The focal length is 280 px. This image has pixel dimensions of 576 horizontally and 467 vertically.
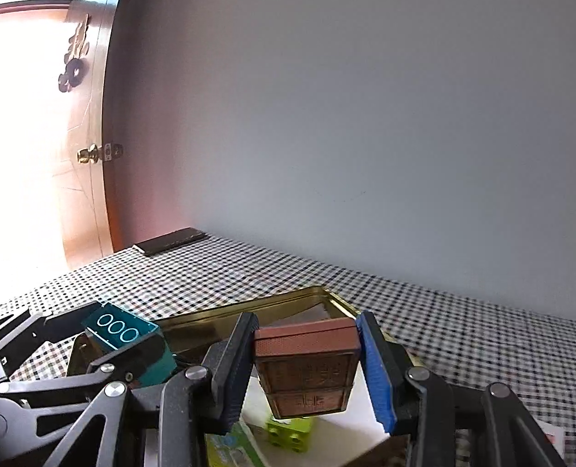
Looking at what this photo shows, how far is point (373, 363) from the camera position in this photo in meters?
0.084

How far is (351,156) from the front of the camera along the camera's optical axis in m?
0.455

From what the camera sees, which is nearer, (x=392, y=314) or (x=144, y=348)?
(x=144, y=348)

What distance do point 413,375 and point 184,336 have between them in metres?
0.241

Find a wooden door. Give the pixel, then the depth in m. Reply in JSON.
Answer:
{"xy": [82, 159], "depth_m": 0.676}

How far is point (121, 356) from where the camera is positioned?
0.349 feet

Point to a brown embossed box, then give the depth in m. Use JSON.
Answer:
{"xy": [306, 370], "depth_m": 0.102}

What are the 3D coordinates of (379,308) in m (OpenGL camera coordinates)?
(0.124, -0.102, -0.357)

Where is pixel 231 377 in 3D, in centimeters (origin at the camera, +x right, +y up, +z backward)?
(-1.7, -4.2, -7.4)

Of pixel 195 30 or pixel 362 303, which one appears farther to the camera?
pixel 195 30

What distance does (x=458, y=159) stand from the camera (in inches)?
14.29

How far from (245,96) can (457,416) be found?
1.969ft

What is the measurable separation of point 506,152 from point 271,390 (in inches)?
17.40

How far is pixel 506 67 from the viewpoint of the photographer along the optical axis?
276mm

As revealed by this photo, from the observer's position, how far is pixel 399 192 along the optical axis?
1.401ft

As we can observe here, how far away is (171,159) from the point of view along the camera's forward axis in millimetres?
694

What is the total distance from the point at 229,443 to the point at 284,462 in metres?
0.051

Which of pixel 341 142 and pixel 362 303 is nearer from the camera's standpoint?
pixel 362 303

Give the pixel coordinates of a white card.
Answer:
(551, 434)

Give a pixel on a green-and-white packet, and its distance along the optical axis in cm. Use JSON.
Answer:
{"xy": [233, 457], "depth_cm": 12.3}

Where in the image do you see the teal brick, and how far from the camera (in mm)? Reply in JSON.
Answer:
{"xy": [120, 334], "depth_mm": 142}

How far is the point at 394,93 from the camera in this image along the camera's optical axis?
0.388 meters
